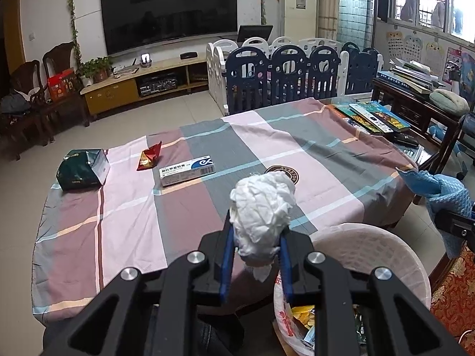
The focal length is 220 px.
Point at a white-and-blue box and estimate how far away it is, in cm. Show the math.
Pixel: (187, 170)
Opposite edges: (159, 178), (213, 163)
Size in pixels = √((213 - 159)² + (178 - 163)²) = 56 px
Actual size ≈ 13.6 cm
Distance = focal length · actual size / size in pixels = 220 · 13.6 / 56 = 53.4 cm
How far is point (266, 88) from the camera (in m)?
1.791
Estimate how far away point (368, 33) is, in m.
2.184
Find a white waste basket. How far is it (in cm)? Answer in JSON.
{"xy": [389, 247], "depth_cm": 35.2}
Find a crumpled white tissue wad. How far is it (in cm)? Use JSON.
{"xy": [262, 207], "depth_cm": 10.8}
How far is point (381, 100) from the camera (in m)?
1.061
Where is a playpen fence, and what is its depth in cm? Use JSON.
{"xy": [299, 71], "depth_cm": 179.8}
